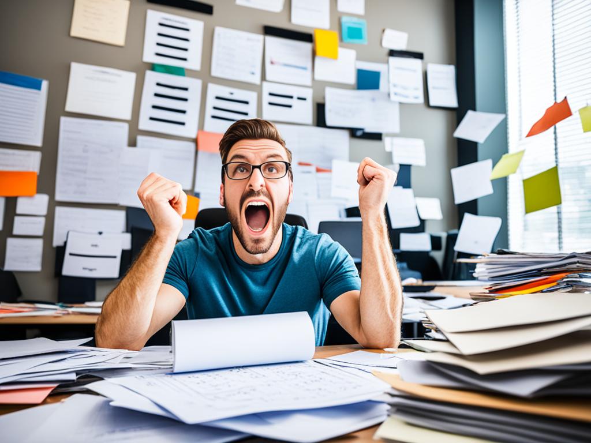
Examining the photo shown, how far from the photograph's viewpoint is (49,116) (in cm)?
191

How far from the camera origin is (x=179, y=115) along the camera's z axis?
211cm

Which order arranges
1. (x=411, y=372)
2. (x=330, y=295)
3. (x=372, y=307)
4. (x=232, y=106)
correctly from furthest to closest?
(x=232, y=106) → (x=330, y=295) → (x=372, y=307) → (x=411, y=372)

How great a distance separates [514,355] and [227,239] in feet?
2.99

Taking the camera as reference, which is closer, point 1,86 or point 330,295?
point 330,295

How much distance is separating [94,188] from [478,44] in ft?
7.62

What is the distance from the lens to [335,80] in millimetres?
2430

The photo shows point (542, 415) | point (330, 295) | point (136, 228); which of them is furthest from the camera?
point (136, 228)

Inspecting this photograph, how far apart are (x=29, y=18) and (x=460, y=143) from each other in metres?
2.43

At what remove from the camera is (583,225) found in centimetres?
195

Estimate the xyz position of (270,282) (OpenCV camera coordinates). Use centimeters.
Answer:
(-7, 16, 110)

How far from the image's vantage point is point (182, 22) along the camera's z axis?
2.12m

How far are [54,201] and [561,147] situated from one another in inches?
97.9

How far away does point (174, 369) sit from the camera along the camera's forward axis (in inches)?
21.3

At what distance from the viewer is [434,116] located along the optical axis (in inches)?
104

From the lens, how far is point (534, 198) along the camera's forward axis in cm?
190

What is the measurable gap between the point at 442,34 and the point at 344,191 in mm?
1291

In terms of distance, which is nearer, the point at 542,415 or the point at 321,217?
the point at 542,415

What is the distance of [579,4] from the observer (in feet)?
6.61

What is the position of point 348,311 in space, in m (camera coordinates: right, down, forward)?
(0.13, 0.21, 0.98)

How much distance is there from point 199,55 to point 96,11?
505 millimetres

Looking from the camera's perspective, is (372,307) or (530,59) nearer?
(372,307)

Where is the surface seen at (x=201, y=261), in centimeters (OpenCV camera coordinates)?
(-25, 11, 111)
